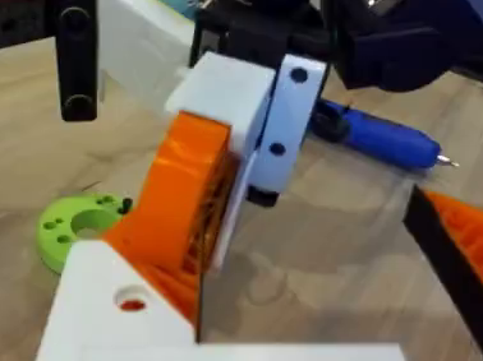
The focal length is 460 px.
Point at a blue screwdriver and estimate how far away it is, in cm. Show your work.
Position in the image: (394, 143)
Opposite edges: (378, 158), (391, 121)
Span in pixels = √((391 - 378)² + (158 - 121)²) = 39 px
Actual span ≈ 4.5 cm
Distance = focal length × actual span / span in pixels = 460 × 4.5 / 39 = 53.1 cm
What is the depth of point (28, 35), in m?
2.103
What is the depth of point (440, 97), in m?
0.749
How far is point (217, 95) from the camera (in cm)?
16.9
